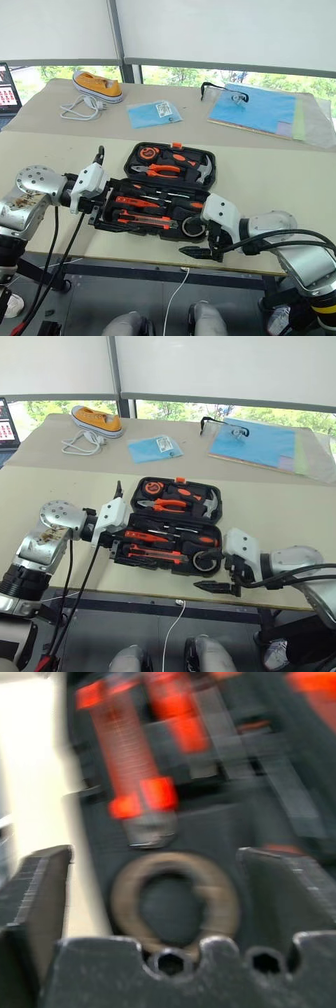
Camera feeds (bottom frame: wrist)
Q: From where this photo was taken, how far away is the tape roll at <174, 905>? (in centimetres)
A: I'd estimate 14.7cm.
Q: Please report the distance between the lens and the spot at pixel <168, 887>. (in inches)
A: Approximately 5.9in.
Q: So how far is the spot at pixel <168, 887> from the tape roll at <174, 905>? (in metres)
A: Straight line: 0.009m.
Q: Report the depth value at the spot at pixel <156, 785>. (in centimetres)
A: The spot at pixel <156, 785> sits about 17.6cm away.
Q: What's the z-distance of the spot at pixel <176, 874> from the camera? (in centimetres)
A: It's about 15.4cm away.
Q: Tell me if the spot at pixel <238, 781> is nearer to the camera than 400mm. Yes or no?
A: yes
